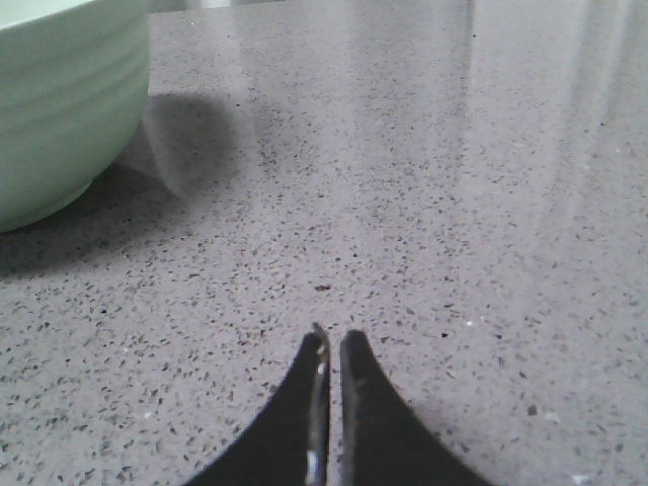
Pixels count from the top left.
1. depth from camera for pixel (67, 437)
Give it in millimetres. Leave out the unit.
150
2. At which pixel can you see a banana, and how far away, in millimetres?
Can't see any banana
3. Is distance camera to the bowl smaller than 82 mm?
Nope
